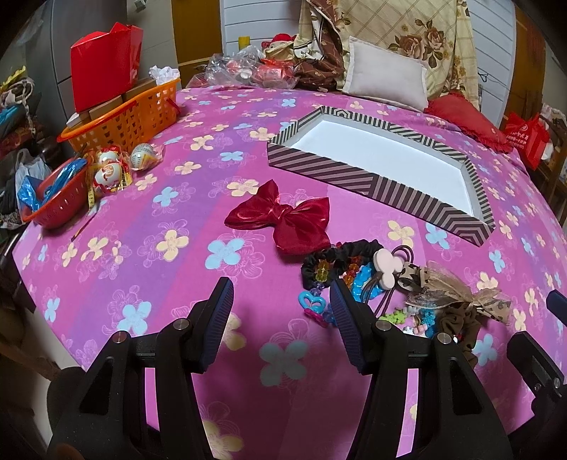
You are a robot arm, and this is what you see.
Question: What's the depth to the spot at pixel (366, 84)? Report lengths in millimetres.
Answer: 734 mm

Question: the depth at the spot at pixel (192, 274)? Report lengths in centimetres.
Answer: 19 cm

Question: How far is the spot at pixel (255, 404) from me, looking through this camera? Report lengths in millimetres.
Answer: 118 mm

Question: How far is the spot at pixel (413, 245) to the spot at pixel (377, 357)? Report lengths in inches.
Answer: 7 in

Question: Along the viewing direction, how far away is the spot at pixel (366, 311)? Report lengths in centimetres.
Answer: 9 cm

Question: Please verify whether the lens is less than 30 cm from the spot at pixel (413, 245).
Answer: yes

